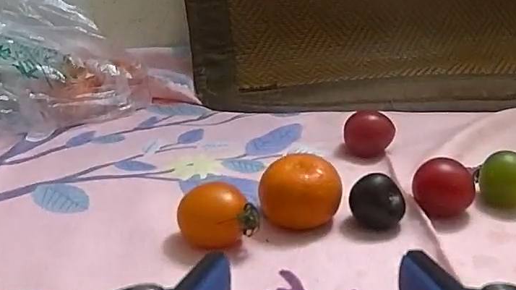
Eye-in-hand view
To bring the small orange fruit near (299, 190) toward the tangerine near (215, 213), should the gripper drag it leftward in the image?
yes
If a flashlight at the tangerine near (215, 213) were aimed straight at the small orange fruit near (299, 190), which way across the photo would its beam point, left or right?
right
